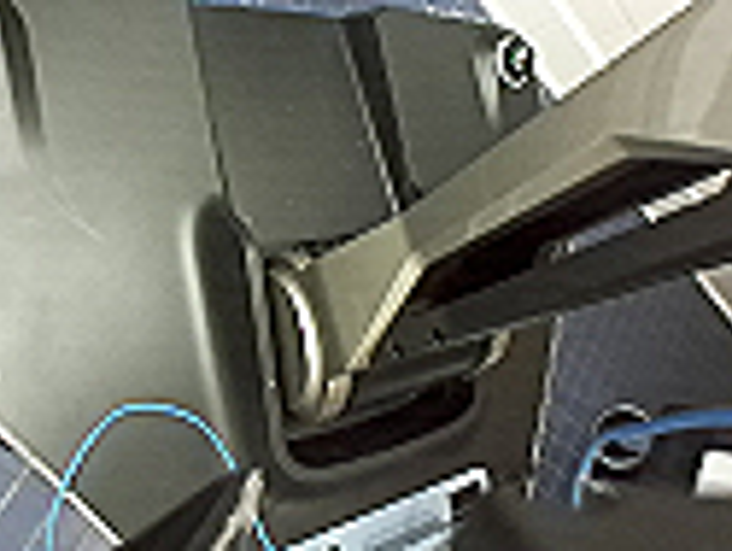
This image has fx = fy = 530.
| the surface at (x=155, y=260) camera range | 14.8 inches |
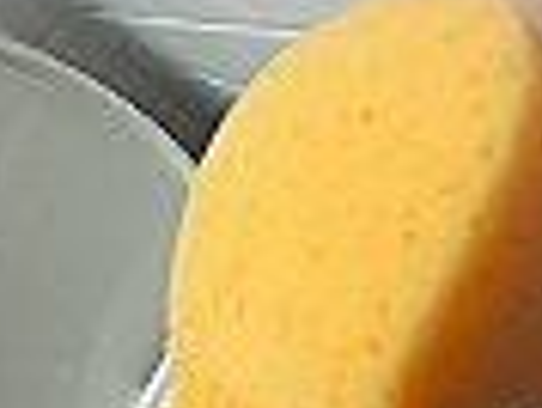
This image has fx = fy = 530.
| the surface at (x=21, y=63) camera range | 17.4 inches |
